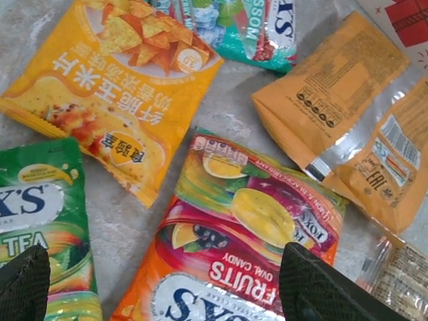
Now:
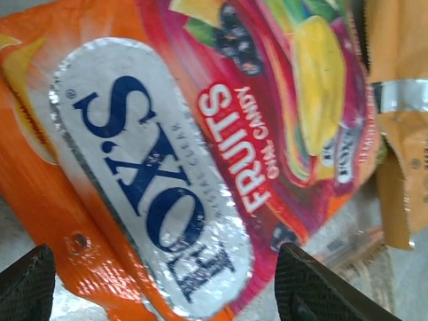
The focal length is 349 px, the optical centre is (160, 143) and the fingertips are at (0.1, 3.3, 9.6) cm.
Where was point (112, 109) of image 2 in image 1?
[179, 307]
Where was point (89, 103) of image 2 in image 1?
[170, 311]
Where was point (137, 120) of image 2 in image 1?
[192, 303]
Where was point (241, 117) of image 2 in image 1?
[234, 267]
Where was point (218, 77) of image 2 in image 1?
[211, 260]
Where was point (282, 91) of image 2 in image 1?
[244, 239]
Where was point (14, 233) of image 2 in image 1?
out of view
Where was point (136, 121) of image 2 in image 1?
[191, 304]
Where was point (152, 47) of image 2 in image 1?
[177, 270]
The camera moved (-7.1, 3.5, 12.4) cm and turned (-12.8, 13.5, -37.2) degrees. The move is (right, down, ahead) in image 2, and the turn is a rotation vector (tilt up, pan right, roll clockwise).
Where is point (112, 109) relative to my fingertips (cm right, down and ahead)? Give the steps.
Same point in image 1: (179, 307)
Lens distortion: small
Corrected for the turn = (179, 307) rotated by (12.8, -13.5, 37.2) degrees = (26, 183)
Shift in x = 26 - 112 = -86 px
Pixels from centre = 26 - 160 = -134 px
Depth = (focal length * move right - pixels from centre * move ahead) / shift = (349 * (-7.1) - (-134) * 12.4) / (-86) = (-2477.9 - (-1661.6)) / (-86) = -816.3 / (-86) = 9.5 cm
Right of the camera = (x - centre x) * depth / focal length = (112 - 160) * 9.5 / 349 = -1.3 cm
Down from the camera = (y - centre y) * depth / focal length = (109 - 143) * 9.5 / 349 = -0.9 cm
From the fingertips = (right, down, depth) - fingertips = (-1.3, -0.9, 9.5) - (0.1, 3.3, 9.6) = (-1.4, -4.2, -0.1) cm
Is that point where the fingertips would close? no
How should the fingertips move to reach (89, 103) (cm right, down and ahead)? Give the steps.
Same point in image 1: (170, 311)
Lens distortion: small
Corrected for the turn = (170, 311) rotated by (12.8, -13.5, 37.2) degrees = (16, 181)
Shift in y = 181 - 103 = 78 px
Pixels from centre = 181 - 143 = 38 px
Depth = (focal length * move down - pixels from centre * move ahead) / shift = (349 * 3.5 - 38 * 12.4) / 78 = (1221.5 - 471.2) / 78 = 750.3 / 78 = 9.6 cm
Right of the camera = (x - centre x) * depth / focal length = (89 - 160) * 9.6 / 349 = -2.0 cm
Down from the camera = (y - centre y) * depth / focal length = (103 - 143) * 9.6 / 349 = -1.1 cm
From the fingertips = (right, down, depth) - fingertips = (-2.0, -1.1, 9.6) - (0.1, 3.3, 9.6) = (-2.1, -4.4, 0.0) cm
Is that point where the fingertips would close? no
